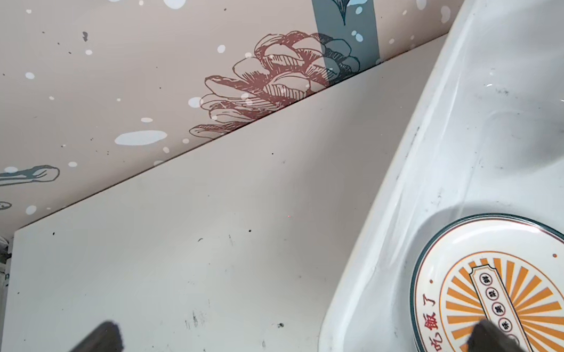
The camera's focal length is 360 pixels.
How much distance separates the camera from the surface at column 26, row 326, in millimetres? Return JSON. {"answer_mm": 468}
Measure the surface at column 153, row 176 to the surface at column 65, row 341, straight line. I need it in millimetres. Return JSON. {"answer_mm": 205}
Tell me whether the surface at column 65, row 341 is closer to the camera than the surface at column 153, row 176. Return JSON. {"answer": true}
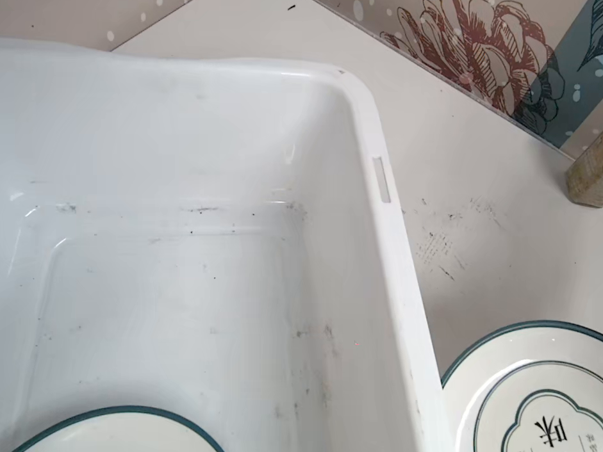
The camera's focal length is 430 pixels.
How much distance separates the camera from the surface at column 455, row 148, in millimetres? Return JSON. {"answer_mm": 519}
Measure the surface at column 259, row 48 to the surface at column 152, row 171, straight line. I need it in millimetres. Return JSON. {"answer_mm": 245}
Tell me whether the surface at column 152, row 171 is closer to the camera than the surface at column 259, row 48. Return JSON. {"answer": true}
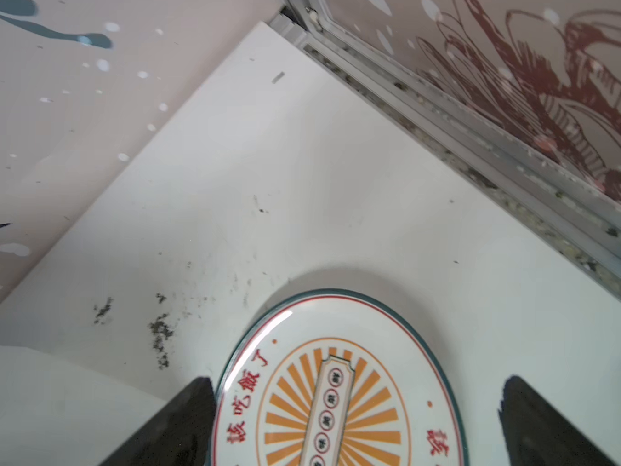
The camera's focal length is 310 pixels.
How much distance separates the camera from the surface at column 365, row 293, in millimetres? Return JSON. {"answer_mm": 233}
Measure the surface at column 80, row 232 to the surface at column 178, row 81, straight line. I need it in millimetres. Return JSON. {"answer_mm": 212}
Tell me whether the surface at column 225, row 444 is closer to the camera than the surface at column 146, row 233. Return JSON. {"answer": true}
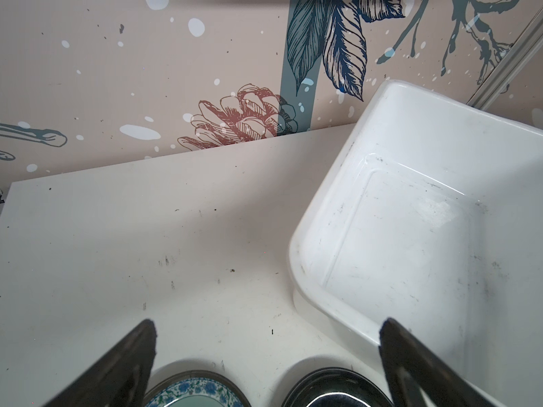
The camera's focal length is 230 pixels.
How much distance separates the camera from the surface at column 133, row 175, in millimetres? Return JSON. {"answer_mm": 419}
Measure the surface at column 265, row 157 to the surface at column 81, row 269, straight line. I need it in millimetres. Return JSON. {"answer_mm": 351}
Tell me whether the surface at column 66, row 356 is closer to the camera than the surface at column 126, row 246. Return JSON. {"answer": true}
